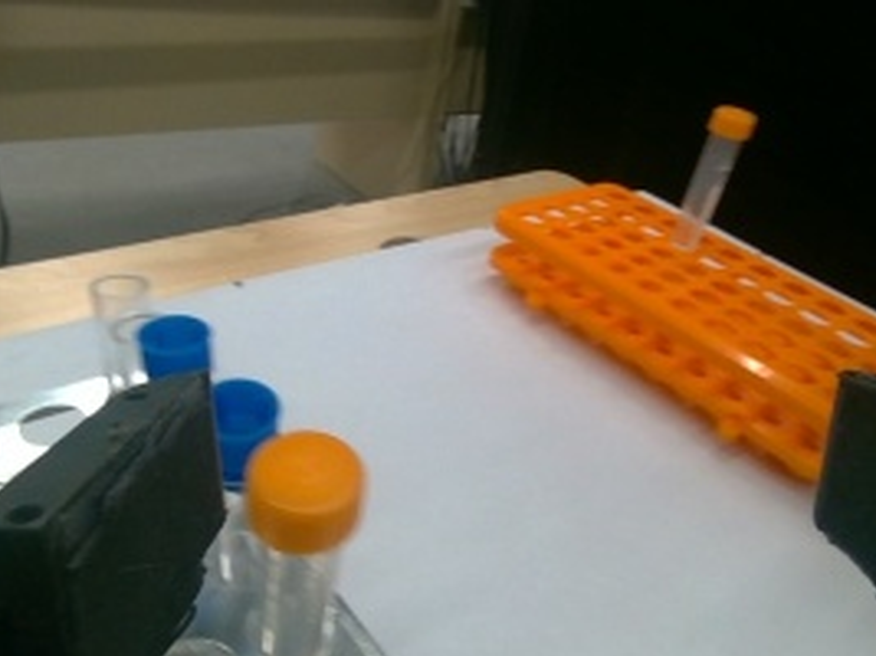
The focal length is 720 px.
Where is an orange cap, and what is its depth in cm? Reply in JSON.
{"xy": [303, 490], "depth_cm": 12.2}
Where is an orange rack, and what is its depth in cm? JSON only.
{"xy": [730, 326], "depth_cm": 36.7}
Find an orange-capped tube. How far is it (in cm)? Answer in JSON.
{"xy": [733, 123], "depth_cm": 38.4}
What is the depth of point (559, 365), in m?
0.401
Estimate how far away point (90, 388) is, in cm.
21.6
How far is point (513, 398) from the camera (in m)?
0.371
